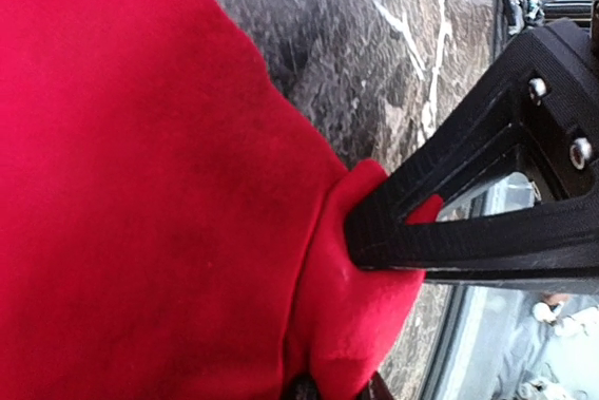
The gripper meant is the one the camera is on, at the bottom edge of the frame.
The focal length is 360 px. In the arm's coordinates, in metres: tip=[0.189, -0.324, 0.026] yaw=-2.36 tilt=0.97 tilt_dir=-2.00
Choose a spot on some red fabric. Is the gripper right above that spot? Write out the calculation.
Red fabric: at (179, 278)
Where the gripper would land: (312, 373)
Offset right in the picture ≈ -0.035 m
Offset up in the picture ≈ 0.039 m
Picture right, in the arm's axes = (cos(yaw), sin(yaw)) = (cos(-2.36), sin(-2.36)) = (-0.710, -0.704)
Picture up, in the arm's axes = (-sin(yaw), cos(yaw)) = (0.704, -0.710)
Move = offset right * picture right + offset up * picture up = -0.035 * (-0.710, -0.704) + 0.039 * (0.704, -0.710) = (0.052, -0.003) m
New position = tip + move = (0.189, -0.324) + (0.052, -0.003) = (0.241, -0.327) m
Distance to move = sqrt(0.052^2 + (-0.003)^2) = 0.052 m
Lined up (within 0.02 m)? 0.052 >= 0.02, so no
